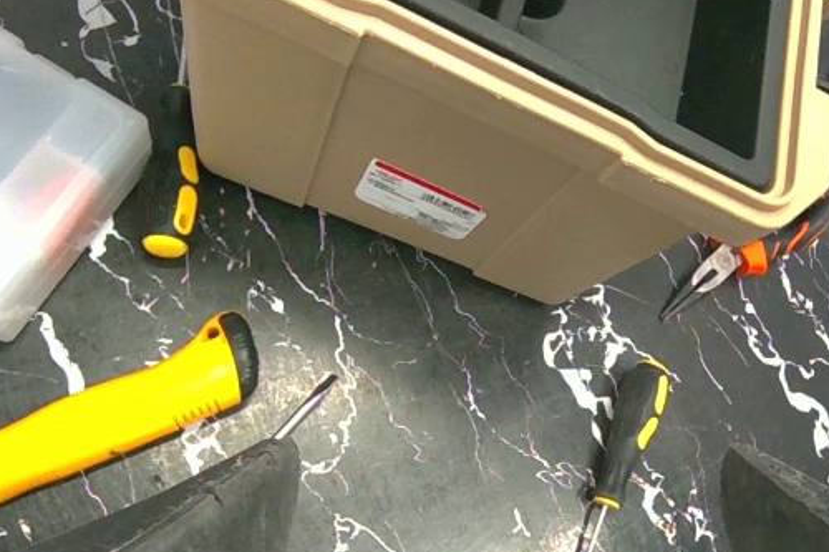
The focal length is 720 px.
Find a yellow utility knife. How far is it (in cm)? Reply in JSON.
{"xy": [136, 406], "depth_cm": 29.4}
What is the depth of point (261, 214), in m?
0.352
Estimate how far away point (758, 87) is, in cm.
26.5
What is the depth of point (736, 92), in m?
0.274
